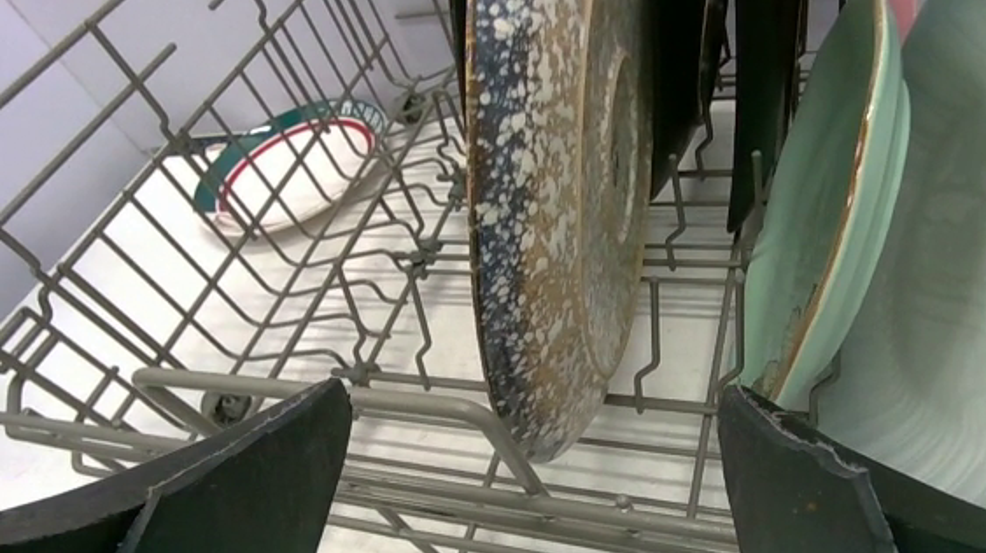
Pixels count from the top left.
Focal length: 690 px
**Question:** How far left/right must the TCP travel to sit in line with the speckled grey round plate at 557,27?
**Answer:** About 0.5 cm to the right.

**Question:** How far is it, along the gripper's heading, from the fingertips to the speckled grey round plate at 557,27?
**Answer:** 10.4 cm in the pointing direction.

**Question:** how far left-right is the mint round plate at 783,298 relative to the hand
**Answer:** 11.6 cm to the right, more or less.

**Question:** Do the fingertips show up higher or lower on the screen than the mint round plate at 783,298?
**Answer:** The fingertips are lower in the image.

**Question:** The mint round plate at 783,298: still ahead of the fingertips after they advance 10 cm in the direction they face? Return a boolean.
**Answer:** true

